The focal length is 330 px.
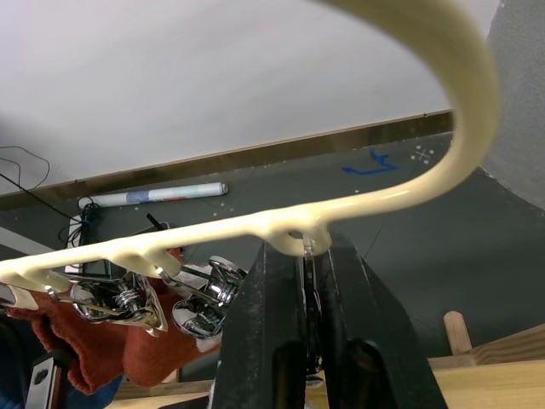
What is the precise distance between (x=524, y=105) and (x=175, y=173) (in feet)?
3.228

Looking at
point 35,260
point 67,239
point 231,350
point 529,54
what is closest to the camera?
point 231,350

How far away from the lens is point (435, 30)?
0.065 meters

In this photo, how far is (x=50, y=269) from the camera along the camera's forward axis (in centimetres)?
8.6

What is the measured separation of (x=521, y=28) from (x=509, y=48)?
0.049m

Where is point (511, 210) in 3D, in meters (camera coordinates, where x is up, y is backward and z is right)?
(-0.020, -0.852, 0.617)

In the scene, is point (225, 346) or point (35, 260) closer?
point (225, 346)

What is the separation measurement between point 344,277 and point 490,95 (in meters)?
0.048

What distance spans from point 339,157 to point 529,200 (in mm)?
510

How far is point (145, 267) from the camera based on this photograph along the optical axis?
0.267 feet

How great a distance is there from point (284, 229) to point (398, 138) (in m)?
1.021

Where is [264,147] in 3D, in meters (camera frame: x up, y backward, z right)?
(0.169, -1.031, -0.026)

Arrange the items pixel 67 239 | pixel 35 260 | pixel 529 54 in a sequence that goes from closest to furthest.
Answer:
pixel 35 260 → pixel 529 54 → pixel 67 239

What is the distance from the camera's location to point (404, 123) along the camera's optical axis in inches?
37.38

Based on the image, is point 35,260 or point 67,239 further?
point 67,239

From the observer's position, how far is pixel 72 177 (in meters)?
1.157

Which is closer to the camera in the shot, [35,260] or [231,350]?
[231,350]

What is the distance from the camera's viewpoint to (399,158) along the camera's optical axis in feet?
3.222

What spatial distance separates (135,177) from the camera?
115.7 centimetres

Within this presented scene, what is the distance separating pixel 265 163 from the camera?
1.097m

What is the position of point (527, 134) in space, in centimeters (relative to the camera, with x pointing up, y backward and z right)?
(15.5, -74.9, 58.0)

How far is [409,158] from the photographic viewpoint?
97.5 cm
